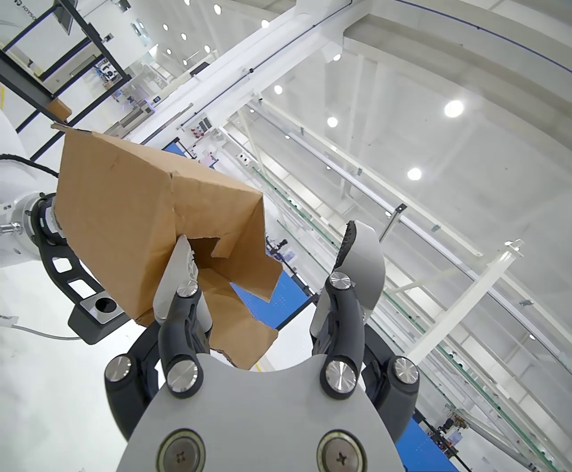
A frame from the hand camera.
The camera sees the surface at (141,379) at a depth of 0.070 m.
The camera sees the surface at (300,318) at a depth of 2.621 m.
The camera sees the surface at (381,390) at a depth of 0.068 m.
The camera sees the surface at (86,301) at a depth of 0.202 m.
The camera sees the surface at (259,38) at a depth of 3.461 m.
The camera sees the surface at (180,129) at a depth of 3.623 m.
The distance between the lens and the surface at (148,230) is 0.112 m.
